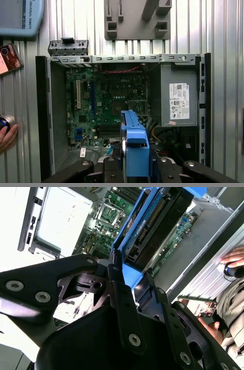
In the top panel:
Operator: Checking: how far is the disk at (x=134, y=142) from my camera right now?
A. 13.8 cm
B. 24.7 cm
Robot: A
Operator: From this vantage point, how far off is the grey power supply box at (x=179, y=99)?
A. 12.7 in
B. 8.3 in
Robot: A
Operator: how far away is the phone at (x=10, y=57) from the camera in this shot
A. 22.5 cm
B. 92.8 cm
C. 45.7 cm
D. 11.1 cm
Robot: C
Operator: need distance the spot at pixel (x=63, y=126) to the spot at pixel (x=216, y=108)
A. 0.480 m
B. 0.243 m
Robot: A
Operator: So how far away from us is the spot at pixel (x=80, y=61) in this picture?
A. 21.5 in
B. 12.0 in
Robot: B
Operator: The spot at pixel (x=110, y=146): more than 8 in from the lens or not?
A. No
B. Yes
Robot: B
